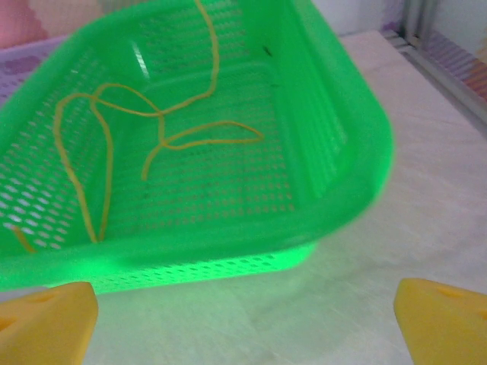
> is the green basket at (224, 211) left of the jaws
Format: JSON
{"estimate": true}
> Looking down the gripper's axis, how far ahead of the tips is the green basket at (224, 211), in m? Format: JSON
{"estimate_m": 0.143}
